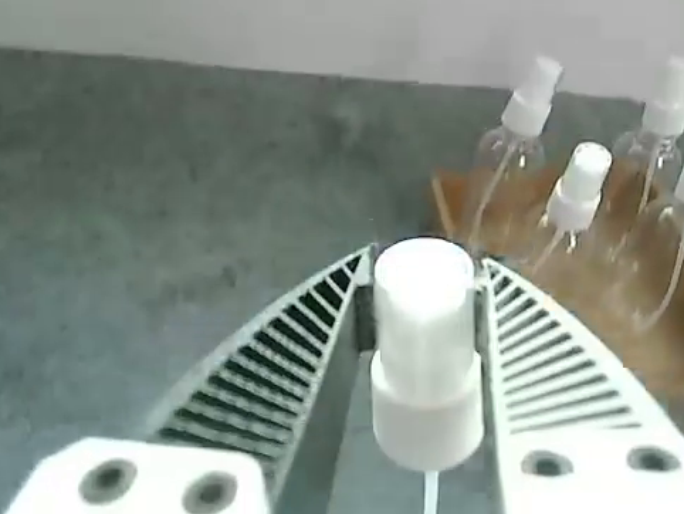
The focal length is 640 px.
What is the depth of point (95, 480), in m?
0.074
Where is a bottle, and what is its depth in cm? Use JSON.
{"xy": [511, 159], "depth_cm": 35.7}
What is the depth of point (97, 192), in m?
0.430
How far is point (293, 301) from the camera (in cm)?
11.2
